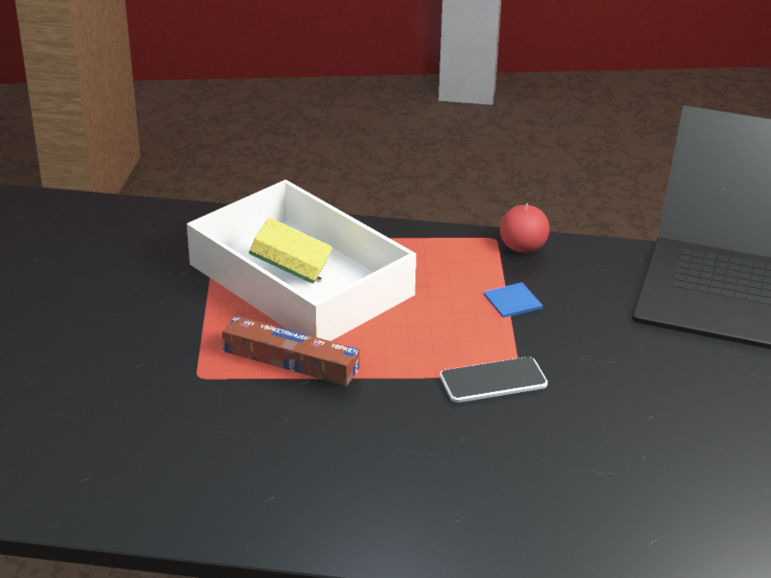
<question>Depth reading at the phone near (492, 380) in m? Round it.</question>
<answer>1.9 m</answer>
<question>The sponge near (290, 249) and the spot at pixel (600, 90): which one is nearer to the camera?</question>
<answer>the sponge near (290, 249)</answer>
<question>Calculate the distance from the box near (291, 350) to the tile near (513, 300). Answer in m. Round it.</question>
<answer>0.4 m</answer>
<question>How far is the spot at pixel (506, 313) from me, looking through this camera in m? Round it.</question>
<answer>2.1 m</answer>
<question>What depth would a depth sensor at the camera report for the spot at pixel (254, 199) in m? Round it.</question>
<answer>2.2 m</answer>
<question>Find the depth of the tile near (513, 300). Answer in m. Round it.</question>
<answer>2.1 m</answer>
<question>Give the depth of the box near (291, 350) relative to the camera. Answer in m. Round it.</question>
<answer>1.9 m</answer>
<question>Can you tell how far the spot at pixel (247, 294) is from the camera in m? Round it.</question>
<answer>2.1 m</answer>
